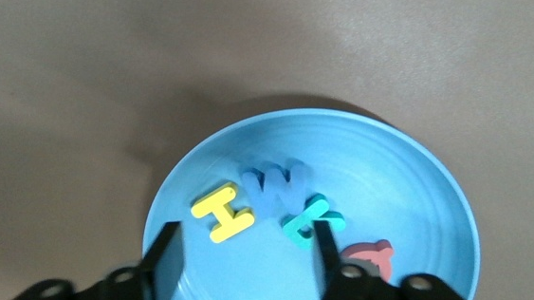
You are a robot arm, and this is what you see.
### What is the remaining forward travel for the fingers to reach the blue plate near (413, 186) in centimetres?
Still 5.4 centimeters.

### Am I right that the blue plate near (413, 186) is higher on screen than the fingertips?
Yes.

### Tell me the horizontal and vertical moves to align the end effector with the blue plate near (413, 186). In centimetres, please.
Move 9.6 centimeters right and 0.3 centimeters up to align with the blue plate near (413, 186).

